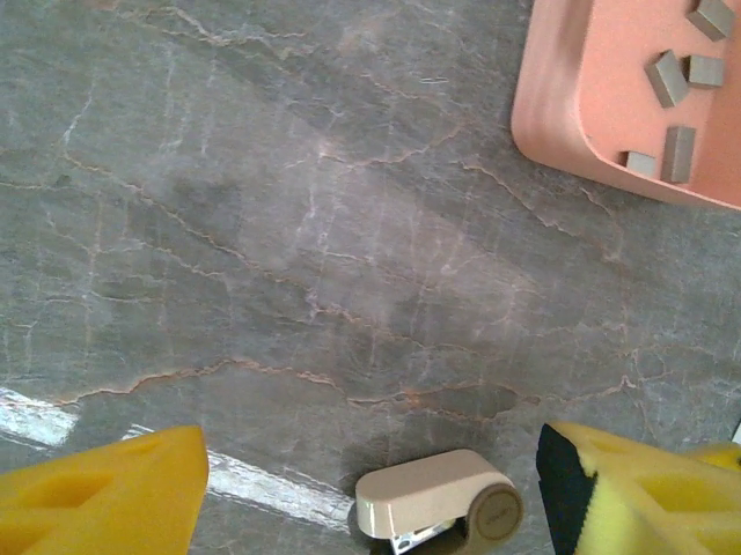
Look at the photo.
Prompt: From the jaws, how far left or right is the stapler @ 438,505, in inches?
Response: Right: 1.0in

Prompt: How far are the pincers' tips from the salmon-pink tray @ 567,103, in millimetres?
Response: 131mm

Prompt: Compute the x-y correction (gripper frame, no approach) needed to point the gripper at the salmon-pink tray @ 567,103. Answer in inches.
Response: Right: 2.6in, up: 2.3in

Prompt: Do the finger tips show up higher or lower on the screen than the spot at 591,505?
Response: Higher

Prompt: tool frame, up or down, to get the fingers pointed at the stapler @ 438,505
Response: Down

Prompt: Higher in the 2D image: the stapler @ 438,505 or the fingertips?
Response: The fingertips

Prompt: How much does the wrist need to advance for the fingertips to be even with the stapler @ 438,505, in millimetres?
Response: 50mm

